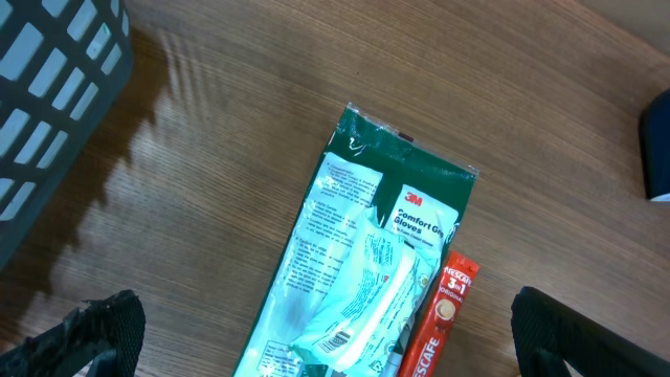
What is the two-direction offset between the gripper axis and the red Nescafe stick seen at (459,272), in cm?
To line the gripper up with the red Nescafe stick seen at (459,272) in its own frame, it should move 11.0 centimetres to the right and 12.8 centimetres down.
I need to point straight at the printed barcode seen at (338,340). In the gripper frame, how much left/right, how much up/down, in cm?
To center the printed barcode seen at (338,340) on the tool axis, the gripper moves 0.3 centimetres to the right and 13.0 centimetres down.
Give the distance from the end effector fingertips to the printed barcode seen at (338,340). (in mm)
Measured from the fingertips, the printed barcode seen at (338,340) is 163 millimetres away.
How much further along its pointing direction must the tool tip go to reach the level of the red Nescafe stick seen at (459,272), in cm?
The approach-axis offset between the TCP and the red Nescafe stick seen at (459,272) is 16.8 centimetres.
